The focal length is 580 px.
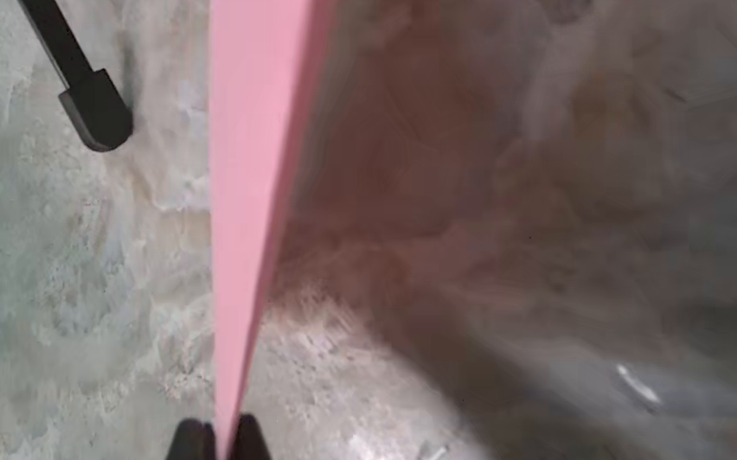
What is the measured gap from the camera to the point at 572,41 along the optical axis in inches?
3.71

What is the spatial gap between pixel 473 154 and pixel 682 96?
0.094ft

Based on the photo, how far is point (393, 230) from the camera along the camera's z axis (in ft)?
0.38

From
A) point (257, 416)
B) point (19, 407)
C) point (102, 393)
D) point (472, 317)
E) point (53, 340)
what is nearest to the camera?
point (472, 317)

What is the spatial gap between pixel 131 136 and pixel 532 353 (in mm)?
117

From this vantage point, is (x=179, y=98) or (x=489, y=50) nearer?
(x=489, y=50)

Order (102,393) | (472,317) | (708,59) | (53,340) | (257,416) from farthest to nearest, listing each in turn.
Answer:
(53,340)
(102,393)
(257,416)
(472,317)
(708,59)

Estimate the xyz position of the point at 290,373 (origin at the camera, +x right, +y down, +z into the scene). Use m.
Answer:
(-0.018, 0.028, 0.131)

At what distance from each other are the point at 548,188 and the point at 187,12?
97 mm

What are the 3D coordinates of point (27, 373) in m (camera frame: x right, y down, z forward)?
(-0.133, 0.054, 0.215)

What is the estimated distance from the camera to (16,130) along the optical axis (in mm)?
215

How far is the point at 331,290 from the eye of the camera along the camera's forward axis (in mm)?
123

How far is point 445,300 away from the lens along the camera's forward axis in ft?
0.36

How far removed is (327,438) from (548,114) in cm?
7.2

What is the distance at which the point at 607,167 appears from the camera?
9.4 centimetres

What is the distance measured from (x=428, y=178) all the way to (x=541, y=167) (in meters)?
0.02

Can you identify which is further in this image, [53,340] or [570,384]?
[53,340]

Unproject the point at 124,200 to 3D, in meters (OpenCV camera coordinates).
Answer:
(-0.073, -0.007, 0.166)

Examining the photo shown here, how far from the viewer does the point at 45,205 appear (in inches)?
7.90

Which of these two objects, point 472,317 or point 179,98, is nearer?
point 472,317

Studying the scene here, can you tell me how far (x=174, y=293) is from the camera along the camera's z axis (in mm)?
153

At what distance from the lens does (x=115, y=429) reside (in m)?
0.17
